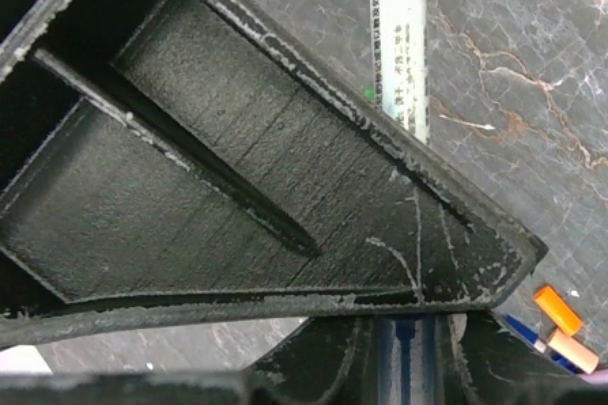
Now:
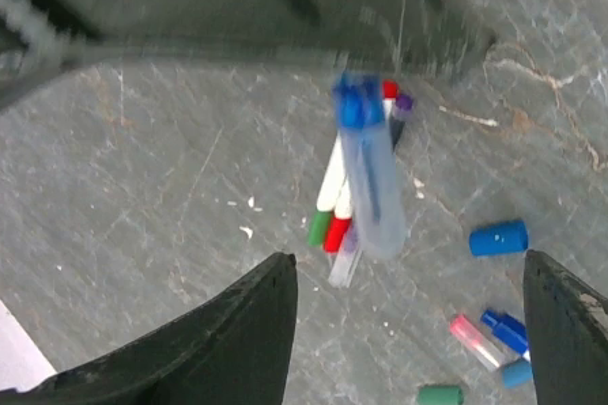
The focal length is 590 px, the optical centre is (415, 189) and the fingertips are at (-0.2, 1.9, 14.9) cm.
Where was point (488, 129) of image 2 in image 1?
[486, 133]
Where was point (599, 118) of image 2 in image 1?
[588, 118]
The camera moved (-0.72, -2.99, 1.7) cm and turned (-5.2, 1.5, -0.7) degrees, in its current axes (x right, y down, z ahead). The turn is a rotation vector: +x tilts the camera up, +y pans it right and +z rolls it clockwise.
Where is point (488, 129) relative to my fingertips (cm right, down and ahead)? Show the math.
Match in image 1: (486, 133)
Lens distortion: small
Corrected for the turn = (486, 133) rotated by (5.2, -1.5, 0.7) degrees = (472, 79)
Shift in y = 79 − 129 = -50 px
Pixels from centre = 79 − 189 = -110 px
Depth = (focal length × move down − pixels from centre × move ahead) ÷ shift = (590 × (-2.99) − (-110) × 1.7) ÷ (-50) = (-1764.1 − (-187)) ÷ (-50) = -1577.1 ÷ (-50) = 31.5 cm
Right of the camera = (x − centre x) × depth ÷ focal length = (488 − 415) × 31.5 ÷ 590 = 3.9 cm
Down from the camera = (y − centre y) × depth ÷ focal length = (129 − 189) × 31.5 ÷ 590 = -3.2 cm
From the fingertips = (right, down, depth) − fingertips = (3.9, -3.2, 31.5) − (-0.2, 1.9, 14.9) = (4.1, -5.1, 16.6) cm
Is that point where the fingertips would close? no
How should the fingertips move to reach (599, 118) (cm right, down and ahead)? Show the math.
Match in image 1: (588, 118)
Lens distortion: small
Corrected for the turn = (588, 118) rotated by (5.2, -1.5, 0.7) degrees = (575, 66)
Shift in y = 66 − 118 = -52 px
Pixels from centre = 66 − 189 = -123 px
Depth = (focal length × move down − pixels from centre × move ahead) ÷ shift = (590 × (-2.99) − (-123) × 1.7) ÷ (-52) = (-1764.1 − (-209.1)) ÷ (-52) = -1555 ÷ (-52) = 29.9 cm
Right of the camera = (x − centre x) × depth ÷ focal length = (599 − 415) × 29.9 ÷ 590 = 9.3 cm
Down from the camera = (y − centre y) × depth ÷ focal length = (118 − 189) × 29.9 ÷ 590 = -3.6 cm
From the fingertips = (right, down, depth) − fingertips = (9.3, -3.6, 29.9) − (-0.2, 1.9, 14.9) = (9.5, -5.5, 15.0) cm
Is that point where the fingertips would close? no
